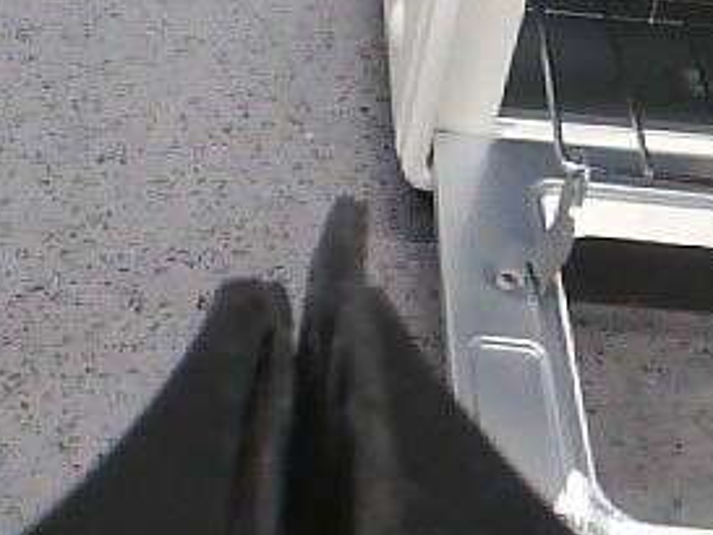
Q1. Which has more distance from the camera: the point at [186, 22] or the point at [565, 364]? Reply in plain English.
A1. the point at [186, 22]

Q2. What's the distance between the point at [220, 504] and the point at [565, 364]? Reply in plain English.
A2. It's about 10 in.

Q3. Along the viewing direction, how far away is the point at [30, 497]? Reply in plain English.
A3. Roughly 13 in.

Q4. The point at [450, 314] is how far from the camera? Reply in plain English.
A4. It's about 13 in away.

